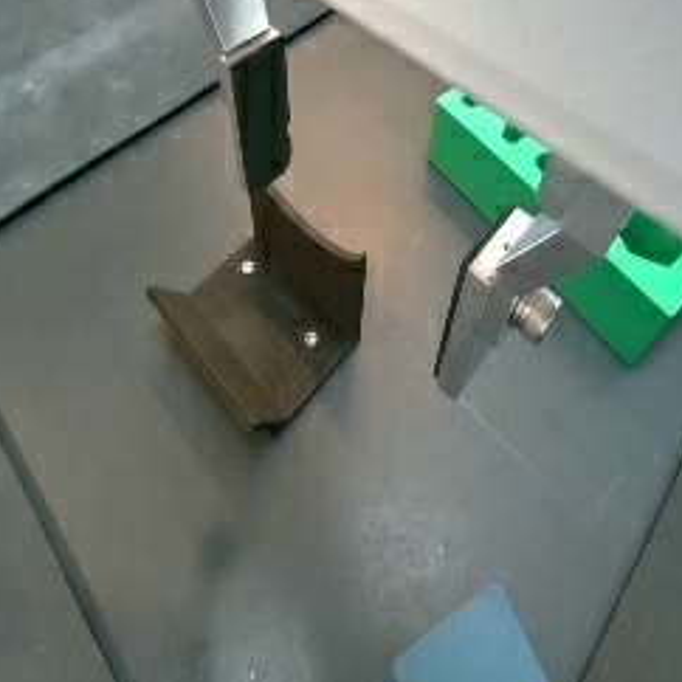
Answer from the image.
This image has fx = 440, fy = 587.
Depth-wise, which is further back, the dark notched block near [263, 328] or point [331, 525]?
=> the dark notched block near [263, 328]
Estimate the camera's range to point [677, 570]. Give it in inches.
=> 10.1 inches
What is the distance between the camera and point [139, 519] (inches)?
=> 11.1 inches
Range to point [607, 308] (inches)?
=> 13.2 inches
